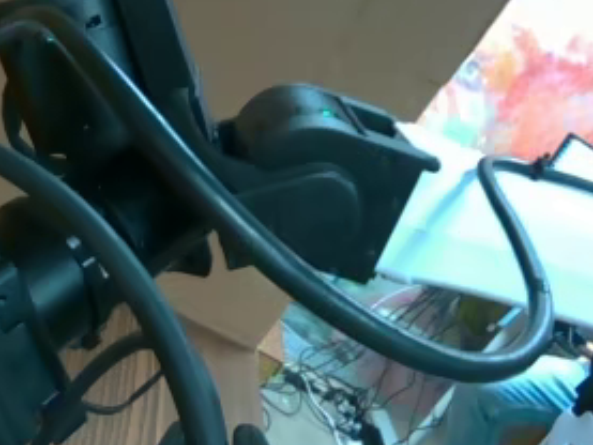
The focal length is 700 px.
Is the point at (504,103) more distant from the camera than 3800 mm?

No

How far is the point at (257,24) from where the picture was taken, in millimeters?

Roughly 809 mm

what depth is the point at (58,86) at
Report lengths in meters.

Roughly 0.237 m

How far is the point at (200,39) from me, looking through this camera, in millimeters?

Roughly 806 mm

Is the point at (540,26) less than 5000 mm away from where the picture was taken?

Yes

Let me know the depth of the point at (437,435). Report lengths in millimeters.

Roughly 2539 mm

